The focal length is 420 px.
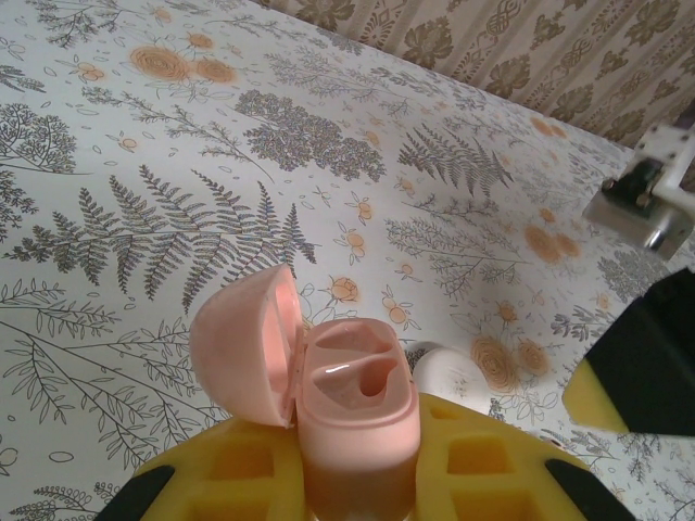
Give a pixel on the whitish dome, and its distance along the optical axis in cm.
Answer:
[447,373], 24.1 cm

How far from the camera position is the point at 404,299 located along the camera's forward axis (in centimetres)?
28.8

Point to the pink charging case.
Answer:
(356,404)

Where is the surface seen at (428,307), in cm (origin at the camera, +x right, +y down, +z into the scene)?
(5.3, 3.2, 29.4)

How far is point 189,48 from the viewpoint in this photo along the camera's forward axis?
343mm

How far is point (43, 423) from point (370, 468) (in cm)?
16.4

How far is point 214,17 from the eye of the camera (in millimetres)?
384

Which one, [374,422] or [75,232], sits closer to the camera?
[374,422]

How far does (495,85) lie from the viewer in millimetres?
594

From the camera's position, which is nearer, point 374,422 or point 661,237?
point 374,422

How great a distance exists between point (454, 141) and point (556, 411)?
0.936ft

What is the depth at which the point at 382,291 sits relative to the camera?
0.28 metres

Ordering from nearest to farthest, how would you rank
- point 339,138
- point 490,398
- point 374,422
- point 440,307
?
point 374,422 < point 490,398 < point 440,307 < point 339,138

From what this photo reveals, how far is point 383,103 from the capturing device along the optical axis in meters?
0.43

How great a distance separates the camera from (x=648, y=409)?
0.573 feet

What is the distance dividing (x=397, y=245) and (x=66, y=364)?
0.708ft

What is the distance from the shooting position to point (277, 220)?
0.911ft

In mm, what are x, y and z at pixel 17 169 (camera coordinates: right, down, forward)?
(-174, -48, 219)
